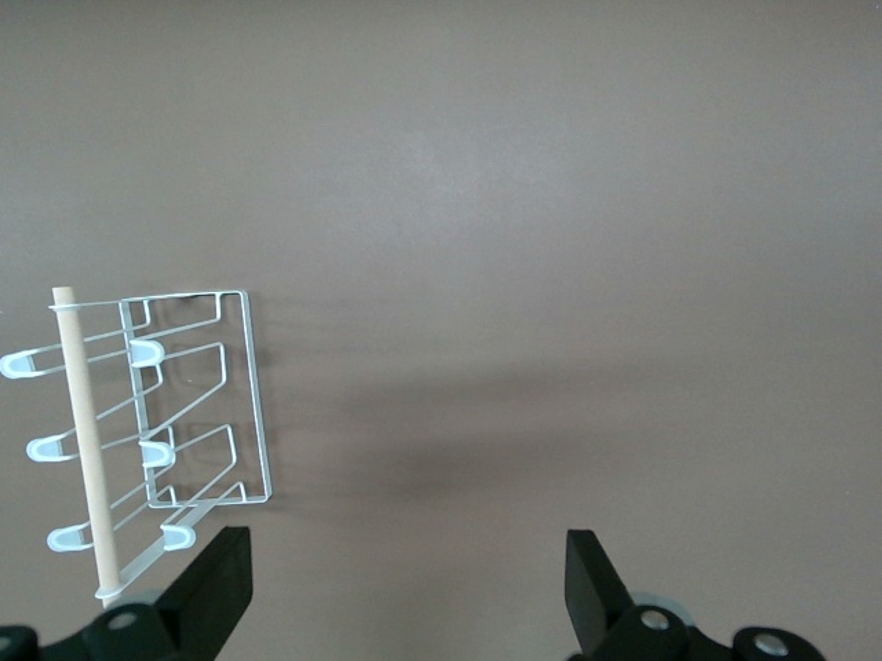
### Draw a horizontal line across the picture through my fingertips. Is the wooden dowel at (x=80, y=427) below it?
no

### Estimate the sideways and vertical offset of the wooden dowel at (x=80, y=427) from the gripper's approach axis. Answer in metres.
left 0.260 m, down 0.025 m

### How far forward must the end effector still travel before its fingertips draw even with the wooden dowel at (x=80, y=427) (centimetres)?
22.5 cm

